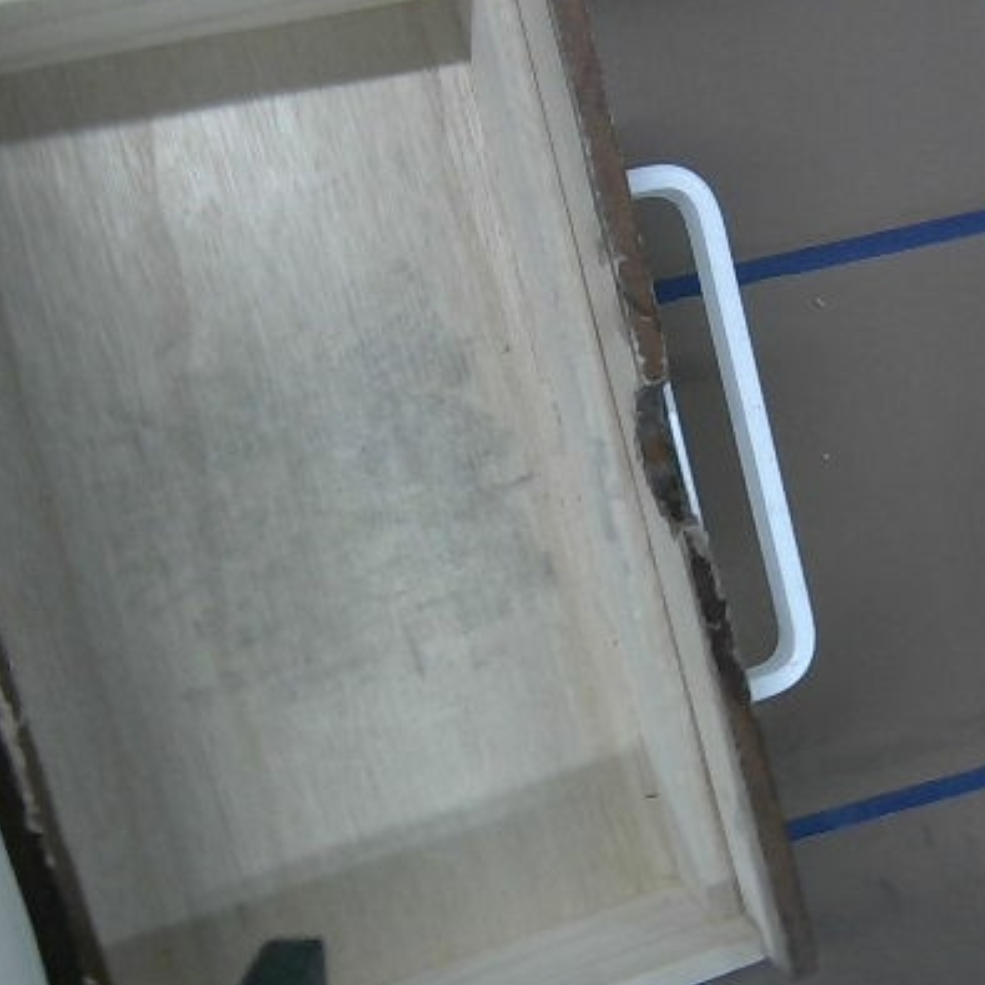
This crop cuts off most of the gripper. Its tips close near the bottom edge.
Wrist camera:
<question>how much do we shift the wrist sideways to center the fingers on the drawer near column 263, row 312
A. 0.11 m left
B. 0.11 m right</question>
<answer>A</answer>
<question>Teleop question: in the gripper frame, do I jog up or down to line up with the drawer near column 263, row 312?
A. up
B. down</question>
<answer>A</answer>
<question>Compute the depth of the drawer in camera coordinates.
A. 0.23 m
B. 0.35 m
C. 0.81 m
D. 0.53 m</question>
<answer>B</answer>
